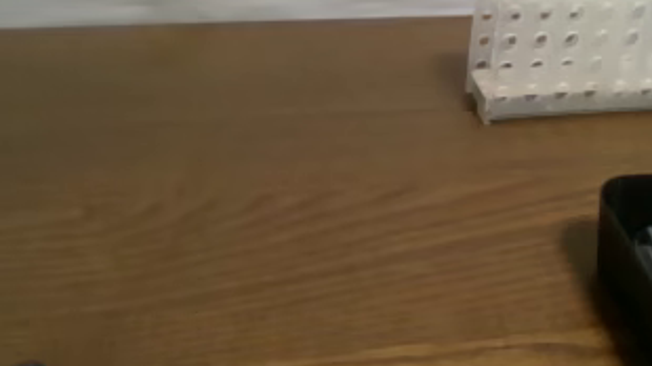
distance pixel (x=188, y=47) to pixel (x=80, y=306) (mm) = 292
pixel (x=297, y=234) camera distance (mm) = 376
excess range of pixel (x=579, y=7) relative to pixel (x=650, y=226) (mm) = 83
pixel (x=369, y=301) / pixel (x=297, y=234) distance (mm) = 64
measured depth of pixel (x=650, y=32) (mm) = 442
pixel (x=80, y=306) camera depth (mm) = 337
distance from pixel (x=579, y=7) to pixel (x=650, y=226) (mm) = 161
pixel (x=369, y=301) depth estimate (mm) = 333
